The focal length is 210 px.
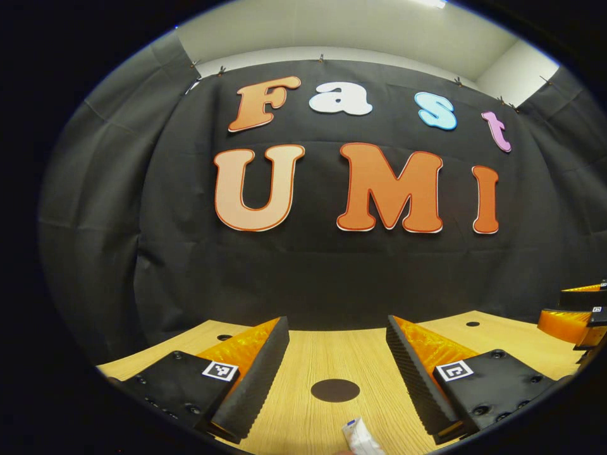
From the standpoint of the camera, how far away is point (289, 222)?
67.0 cm

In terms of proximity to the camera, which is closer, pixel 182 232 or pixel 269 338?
pixel 269 338

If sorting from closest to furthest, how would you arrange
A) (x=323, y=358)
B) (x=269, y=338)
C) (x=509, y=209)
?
1. (x=269, y=338)
2. (x=323, y=358)
3. (x=509, y=209)

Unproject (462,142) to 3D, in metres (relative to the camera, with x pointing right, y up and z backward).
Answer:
(0.660, 0.435, -0.599)

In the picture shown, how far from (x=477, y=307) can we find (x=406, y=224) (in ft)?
1.88

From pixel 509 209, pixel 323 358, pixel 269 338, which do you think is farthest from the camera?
pixel 509 209

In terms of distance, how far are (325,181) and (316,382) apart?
655mm

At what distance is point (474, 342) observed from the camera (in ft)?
1.09

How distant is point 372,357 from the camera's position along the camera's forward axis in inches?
16.27

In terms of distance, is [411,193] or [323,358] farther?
[411,193]

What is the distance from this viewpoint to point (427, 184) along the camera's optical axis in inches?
24.27

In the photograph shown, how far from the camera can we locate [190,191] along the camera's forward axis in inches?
27.71

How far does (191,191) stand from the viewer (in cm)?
70.7

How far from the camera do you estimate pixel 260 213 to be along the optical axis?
680 mm

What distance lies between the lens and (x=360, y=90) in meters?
0.66

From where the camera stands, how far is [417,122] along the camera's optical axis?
24.73 inches

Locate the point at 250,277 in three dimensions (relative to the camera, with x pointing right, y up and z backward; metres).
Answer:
(-0.191, -0.195, -0.681)

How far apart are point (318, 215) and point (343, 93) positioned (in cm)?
60.2

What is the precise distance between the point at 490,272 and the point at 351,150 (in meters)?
0.83

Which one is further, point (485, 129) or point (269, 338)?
point (485, 129)

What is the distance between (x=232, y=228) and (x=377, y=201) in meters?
0.51

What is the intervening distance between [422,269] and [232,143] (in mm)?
897

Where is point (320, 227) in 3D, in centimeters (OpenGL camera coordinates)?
(5.4, -0.1, -65.8)
